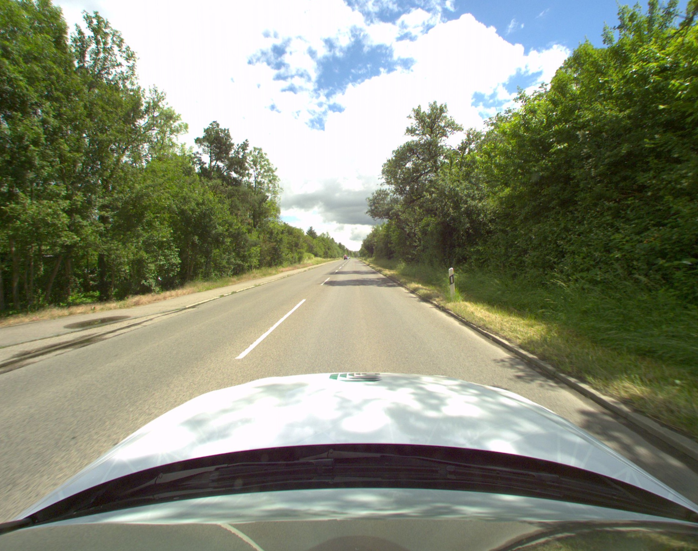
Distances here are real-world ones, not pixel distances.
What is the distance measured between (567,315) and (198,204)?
2036 cm

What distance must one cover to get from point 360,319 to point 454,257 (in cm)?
1366

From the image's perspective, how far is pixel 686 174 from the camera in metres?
6.50

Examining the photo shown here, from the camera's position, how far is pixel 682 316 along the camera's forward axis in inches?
189

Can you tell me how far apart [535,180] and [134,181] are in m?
16.5

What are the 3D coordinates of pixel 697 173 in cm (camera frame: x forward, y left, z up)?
(659, -756, 219)

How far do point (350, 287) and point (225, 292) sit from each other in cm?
652

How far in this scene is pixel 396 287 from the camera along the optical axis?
1495cm

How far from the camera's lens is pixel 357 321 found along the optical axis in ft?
24.3

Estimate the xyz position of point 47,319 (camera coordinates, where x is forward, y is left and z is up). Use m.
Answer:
(9.71, 9.23, -1.31)

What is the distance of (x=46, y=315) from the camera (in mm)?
10138

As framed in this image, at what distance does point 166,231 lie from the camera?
1564cm

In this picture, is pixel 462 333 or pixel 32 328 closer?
pixel 462 333

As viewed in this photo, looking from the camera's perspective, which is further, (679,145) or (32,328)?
(32,328)

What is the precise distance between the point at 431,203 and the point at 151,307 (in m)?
14.8

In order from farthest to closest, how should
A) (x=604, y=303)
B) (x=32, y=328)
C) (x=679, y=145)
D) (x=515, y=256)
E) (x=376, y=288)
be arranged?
(x=376, y=288) → (x=515, y=256) → (x=32, y=328) → (x=679, y=145) → (x=604, y=303)

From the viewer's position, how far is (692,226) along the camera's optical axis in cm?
571

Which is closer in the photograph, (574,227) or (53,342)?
(53,342)

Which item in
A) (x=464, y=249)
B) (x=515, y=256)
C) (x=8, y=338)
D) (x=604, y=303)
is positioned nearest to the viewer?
(x=604, y=303)

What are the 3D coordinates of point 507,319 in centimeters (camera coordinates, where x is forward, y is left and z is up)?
(666, -335, -91)

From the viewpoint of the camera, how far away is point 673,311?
5.02m

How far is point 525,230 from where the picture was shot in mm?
10639

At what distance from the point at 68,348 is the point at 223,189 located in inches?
640
